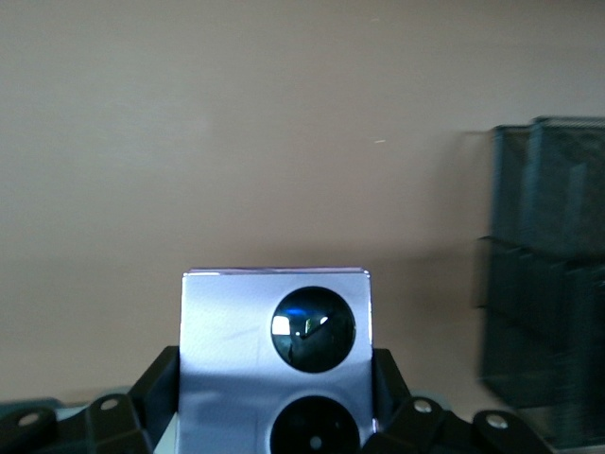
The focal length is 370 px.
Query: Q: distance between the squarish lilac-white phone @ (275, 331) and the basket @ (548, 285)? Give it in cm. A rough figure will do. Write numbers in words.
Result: thirty-two centimetres
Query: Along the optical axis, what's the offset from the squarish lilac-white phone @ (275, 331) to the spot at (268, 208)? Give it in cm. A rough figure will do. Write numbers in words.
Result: twenty-eight centimetres
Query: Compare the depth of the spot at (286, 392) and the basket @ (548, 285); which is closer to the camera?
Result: the spot at (286, 392)
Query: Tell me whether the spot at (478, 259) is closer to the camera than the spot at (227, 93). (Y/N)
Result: N
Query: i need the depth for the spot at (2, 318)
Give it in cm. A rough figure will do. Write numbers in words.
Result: forty centimetres
